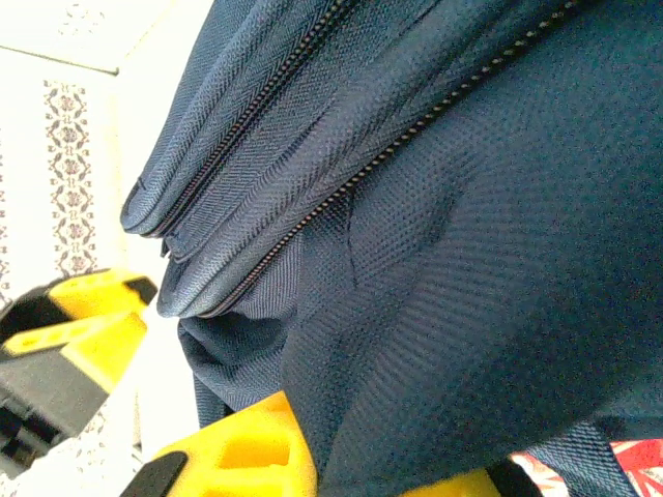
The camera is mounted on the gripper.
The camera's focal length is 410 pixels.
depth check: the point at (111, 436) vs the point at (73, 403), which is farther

the point at (111, 436)

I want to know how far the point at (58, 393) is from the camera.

around 20.4 centimeters

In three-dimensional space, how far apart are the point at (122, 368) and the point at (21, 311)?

around 9.2 centimeters

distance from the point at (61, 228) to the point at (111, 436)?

around 40.0 centimeters

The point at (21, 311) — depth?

around 25.0 centimeters

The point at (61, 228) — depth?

around 73.1 centimeters

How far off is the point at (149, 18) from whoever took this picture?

around 62.3 centimeters

